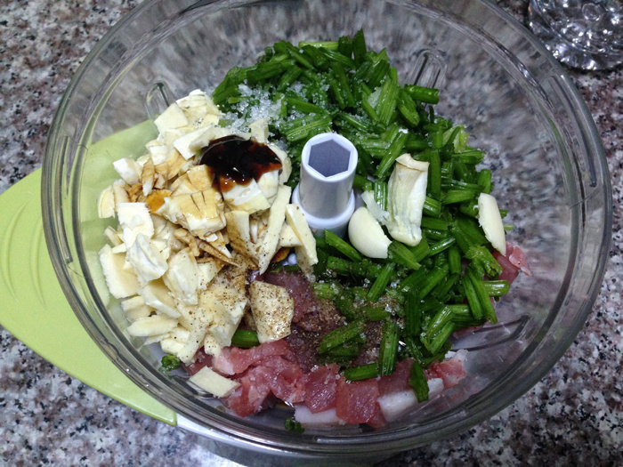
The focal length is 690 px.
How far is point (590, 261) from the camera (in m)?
0.27
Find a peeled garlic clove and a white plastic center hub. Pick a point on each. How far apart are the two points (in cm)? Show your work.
Peeled garlic clove: pixel (491, 221), depth ≈ 27.7 cm
White plastic center hub: pixel (327, 182), depth ≈ 25.3 cm
Difference in the image plane ≈ 6.8 cm
Depth difference = 27.7 - 25.3 = 2.4 cm
Straight-line distance = sqrt(difference in the image plane^2 + depth difference^2) = sqrt(6.8^2 + 2.4^2) = 7.2 cm
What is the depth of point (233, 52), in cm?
32.1
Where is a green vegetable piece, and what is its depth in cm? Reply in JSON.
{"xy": [388, 348], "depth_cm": 26.3}
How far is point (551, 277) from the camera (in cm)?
28.4
